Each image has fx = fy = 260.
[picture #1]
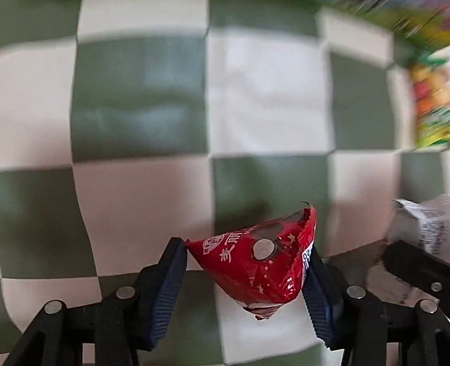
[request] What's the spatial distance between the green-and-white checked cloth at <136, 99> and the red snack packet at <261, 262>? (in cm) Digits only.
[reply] 11.2
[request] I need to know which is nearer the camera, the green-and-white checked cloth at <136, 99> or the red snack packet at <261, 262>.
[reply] red snack packet
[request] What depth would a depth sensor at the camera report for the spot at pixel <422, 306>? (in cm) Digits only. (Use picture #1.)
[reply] 5.8
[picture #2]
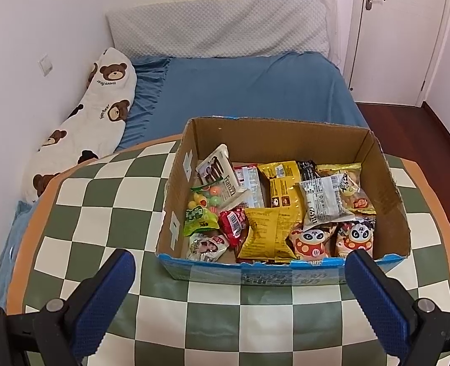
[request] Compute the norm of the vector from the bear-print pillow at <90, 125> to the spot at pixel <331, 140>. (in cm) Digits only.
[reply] 109.9
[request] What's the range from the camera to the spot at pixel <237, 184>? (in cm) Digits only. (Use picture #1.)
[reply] 15.8
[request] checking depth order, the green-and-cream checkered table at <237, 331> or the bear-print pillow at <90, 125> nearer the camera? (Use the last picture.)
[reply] green-and-cream checkered table
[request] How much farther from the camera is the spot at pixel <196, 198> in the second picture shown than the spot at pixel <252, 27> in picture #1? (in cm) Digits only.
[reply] 26.4
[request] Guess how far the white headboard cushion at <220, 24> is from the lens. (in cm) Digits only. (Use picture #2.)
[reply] 141.1
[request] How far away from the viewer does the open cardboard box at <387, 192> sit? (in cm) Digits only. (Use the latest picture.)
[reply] 35.2
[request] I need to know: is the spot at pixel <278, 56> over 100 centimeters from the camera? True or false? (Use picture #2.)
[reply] true
